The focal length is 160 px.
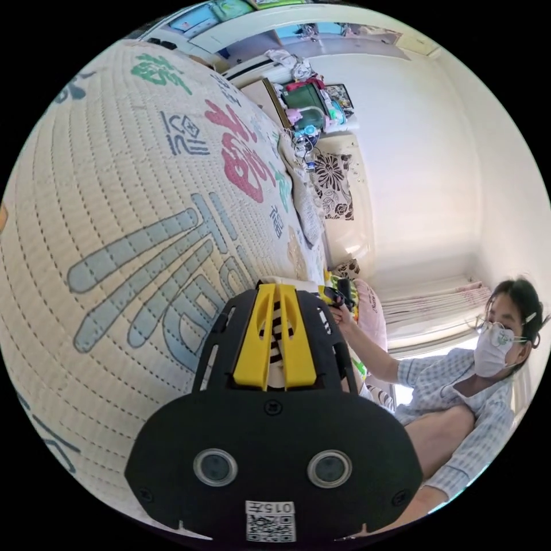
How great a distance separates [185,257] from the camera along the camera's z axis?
11.0cm

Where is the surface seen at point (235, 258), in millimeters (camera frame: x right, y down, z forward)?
(-47, -25, 175)

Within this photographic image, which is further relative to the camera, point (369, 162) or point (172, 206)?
point (369, 162)

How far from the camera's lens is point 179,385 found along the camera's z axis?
8.3cm

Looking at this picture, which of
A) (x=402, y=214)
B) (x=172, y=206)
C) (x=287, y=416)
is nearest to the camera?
(x=287, y=416)

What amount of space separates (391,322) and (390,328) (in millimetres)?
74

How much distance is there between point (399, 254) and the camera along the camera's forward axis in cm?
180.4

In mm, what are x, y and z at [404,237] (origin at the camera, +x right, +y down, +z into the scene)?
(1655, -562, 1660)

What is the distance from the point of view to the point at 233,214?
0.597ft

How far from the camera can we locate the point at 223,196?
0.167 metres

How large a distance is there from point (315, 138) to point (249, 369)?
173.5 centimetres

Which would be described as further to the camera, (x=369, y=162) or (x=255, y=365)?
(x=369, y=162)

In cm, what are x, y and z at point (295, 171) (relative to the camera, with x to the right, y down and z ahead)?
(7.7, -45.8, 57.9)

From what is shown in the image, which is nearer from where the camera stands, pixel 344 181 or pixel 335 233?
pixel 344 181

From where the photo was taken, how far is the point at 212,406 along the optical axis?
1.75 inches

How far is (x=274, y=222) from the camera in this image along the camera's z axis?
32.8 cm

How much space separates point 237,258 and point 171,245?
8.6 cm

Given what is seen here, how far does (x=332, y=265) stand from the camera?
79.10 inches

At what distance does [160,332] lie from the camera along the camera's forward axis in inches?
3.22

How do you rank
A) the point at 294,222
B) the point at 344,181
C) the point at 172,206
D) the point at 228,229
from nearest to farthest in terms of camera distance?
the point at 172,206
the point at 228,229
the point at 294,222
the point at 344,181

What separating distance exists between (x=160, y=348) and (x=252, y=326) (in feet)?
0.201

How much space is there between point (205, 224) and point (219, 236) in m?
0.021

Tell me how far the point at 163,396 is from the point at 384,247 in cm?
235.0
